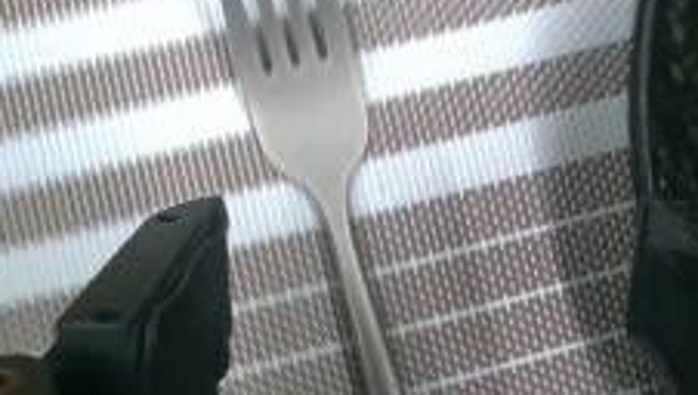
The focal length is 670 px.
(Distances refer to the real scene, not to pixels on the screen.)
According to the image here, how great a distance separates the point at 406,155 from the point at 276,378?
5.4 centimetres

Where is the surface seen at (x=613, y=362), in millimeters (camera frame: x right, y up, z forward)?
(56, -35, 140)

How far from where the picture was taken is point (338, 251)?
13.9 centimetres

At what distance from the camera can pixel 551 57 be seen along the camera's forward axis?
0.472 feet

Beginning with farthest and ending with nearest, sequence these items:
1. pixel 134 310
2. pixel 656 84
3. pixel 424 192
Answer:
pixel 424 192 → pixel 656 84 → pixel 134 310

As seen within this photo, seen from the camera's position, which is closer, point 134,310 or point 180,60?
point 134,310

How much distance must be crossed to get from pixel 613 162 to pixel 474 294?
42 mm

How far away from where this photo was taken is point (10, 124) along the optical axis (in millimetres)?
141

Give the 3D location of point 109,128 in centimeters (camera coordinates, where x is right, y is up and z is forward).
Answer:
(-4.9, 1.4, 14.1)

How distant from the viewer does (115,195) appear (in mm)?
140

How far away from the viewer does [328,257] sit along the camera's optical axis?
0.461ft

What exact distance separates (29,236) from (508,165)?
0.101 m

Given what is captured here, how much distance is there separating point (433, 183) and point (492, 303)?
28mm

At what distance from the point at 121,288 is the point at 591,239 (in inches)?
4.00

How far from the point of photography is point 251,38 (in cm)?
14.2

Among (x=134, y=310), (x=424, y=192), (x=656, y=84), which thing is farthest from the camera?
(x=424, y=192)

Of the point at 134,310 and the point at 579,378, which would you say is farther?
the point at 579,378

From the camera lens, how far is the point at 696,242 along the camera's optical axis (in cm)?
8.2

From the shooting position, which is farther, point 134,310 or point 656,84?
point 656,84

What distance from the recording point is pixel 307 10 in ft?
0.468

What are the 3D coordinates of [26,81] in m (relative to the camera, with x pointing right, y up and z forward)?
(-0.067, 0.024, 0.141)

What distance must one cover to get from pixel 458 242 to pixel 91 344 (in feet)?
0.289

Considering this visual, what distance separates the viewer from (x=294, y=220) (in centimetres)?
14.1
